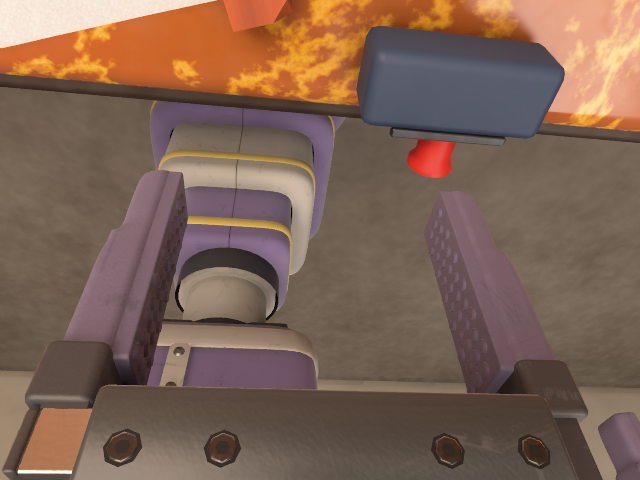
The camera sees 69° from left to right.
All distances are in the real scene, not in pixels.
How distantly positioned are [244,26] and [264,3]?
0.019m

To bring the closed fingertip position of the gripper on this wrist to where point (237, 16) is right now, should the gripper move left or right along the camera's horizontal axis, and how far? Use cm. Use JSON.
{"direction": "left", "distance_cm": 4.9}

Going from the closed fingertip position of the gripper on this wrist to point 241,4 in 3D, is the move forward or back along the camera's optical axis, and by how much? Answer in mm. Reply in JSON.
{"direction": "forward", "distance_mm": 152}

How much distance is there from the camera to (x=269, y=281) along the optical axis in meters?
0.528

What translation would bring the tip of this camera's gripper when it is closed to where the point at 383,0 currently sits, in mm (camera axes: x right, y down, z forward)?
(45, -151, 181)

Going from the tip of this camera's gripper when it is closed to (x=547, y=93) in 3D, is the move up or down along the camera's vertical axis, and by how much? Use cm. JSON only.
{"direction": "up", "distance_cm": 8.7}

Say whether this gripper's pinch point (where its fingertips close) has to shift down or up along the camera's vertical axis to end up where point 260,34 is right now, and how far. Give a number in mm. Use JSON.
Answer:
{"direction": "up", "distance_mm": 134}

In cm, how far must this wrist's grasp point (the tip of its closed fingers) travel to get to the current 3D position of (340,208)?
130.3

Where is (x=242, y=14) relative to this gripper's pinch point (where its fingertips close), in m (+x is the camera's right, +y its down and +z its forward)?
(-0.046, -0.129, 0.156)

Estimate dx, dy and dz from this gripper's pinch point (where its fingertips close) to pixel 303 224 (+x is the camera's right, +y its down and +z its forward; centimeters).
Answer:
(-2.0, -1.1, 49.8)

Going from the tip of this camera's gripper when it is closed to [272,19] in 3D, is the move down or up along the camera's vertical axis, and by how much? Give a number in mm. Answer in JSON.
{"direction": "up", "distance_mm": 127}

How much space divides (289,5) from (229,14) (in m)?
0.038

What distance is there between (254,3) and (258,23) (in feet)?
0.039

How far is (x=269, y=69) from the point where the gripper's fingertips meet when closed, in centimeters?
24.5

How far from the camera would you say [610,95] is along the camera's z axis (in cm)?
36.7

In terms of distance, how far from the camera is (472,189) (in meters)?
1.391

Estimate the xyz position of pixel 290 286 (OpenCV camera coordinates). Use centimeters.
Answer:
(-10.8, 17.0, 169.0)

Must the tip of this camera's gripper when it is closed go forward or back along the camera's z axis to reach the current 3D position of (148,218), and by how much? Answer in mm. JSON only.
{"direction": "back", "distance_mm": 24}

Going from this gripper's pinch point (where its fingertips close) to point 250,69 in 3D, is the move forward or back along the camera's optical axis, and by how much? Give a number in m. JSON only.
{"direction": "forward", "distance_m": 0.212}

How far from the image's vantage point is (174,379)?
379 mm
